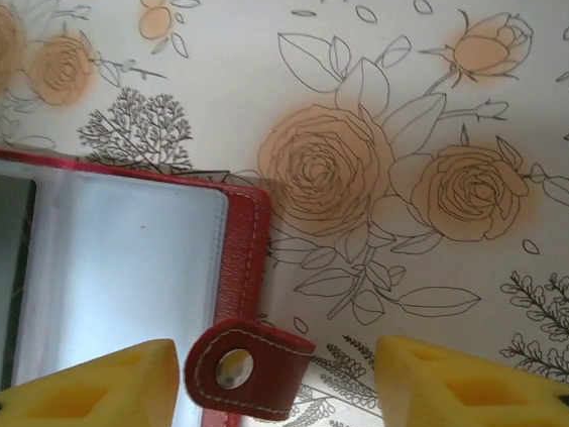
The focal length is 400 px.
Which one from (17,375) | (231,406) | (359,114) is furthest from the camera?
(17,375)

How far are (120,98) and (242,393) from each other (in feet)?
0.34

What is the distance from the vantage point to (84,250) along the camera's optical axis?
0.457ft

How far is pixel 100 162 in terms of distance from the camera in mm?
138

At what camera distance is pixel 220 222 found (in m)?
0.12

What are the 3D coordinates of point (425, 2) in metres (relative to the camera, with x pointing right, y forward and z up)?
(0.040, 0.110, 0.060)

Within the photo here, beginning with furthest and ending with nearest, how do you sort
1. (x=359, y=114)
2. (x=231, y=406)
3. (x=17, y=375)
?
(x=17, y=375)
(x=359, y=114)
(x=231, y=406)

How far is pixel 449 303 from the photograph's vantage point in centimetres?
10.8

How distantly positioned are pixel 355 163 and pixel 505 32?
0.171 ft

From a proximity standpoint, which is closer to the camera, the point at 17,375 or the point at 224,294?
the point at 224,294

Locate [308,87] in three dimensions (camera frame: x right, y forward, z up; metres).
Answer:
(0.007, 0.119, 0.038)

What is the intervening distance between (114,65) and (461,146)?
118 millimetres

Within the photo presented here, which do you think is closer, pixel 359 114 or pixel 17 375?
pixel 359 114

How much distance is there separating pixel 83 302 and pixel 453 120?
135 mm

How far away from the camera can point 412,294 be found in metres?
0.11

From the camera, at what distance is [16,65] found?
0.15 meters

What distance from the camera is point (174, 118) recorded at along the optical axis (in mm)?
131

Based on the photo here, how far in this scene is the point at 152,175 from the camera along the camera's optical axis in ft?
0.43

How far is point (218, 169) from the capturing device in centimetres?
12.6

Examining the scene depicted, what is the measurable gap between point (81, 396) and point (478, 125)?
112mm

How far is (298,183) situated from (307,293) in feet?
0.11

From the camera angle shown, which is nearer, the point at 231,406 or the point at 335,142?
the point at 231,406

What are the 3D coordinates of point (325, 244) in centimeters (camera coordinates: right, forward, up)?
(1.2, 11.7, -0.9)
